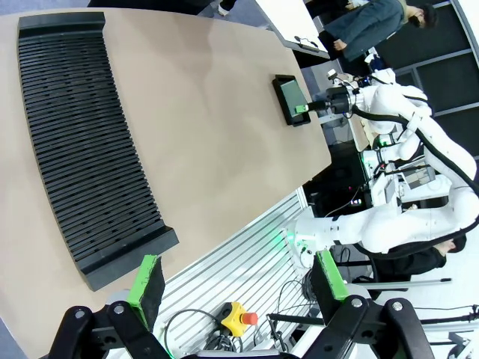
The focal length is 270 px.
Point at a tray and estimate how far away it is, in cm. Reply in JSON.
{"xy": [291, 101], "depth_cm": 93.3}
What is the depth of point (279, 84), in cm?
87.1
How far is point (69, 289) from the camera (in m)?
0.350
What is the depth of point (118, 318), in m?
0.091
